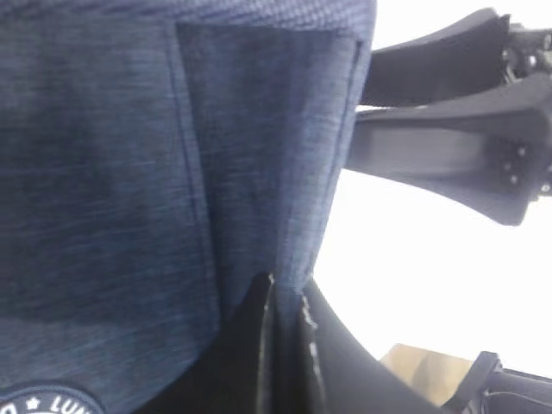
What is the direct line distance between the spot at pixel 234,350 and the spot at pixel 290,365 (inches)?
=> That's roughly 1.1 in.
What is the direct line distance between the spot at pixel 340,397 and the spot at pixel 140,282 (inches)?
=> That's roughly 3.0 in.
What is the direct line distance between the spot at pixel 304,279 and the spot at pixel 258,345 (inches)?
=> That's roughly 1.2 in.
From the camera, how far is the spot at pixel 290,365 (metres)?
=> 0.100 m or so.
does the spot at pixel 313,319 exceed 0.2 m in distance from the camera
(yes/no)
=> no
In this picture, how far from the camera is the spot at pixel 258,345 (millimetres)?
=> Somewhere near 81 mm.
